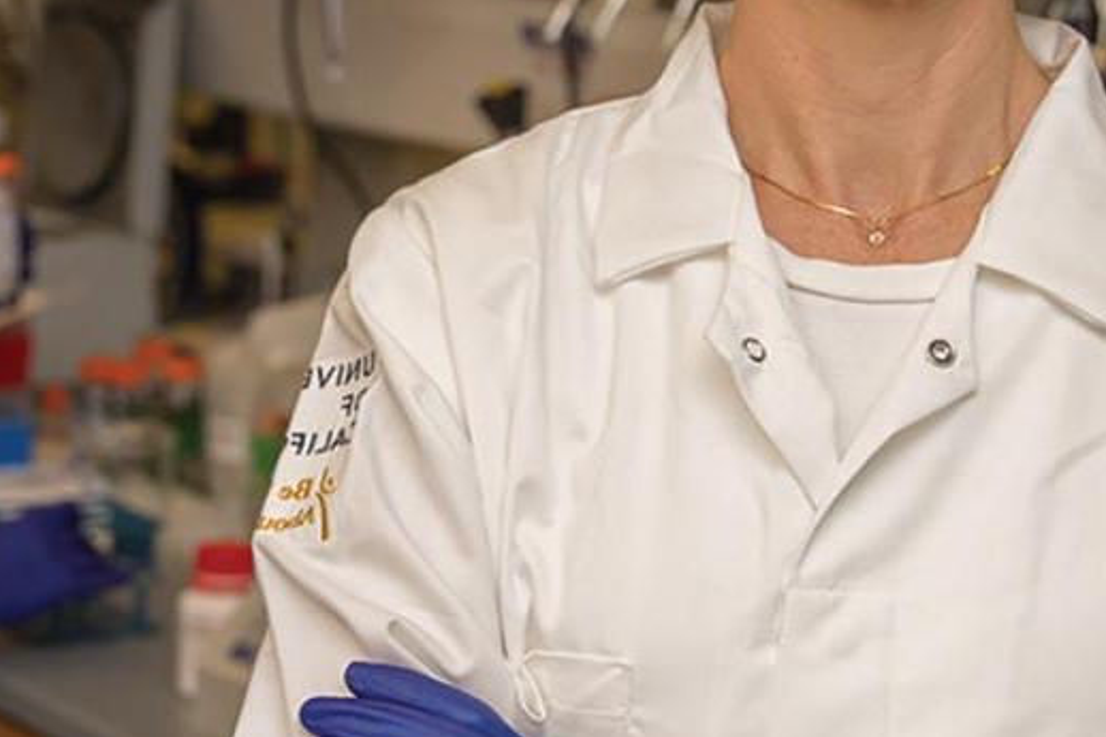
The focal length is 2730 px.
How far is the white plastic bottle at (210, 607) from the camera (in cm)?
232.2
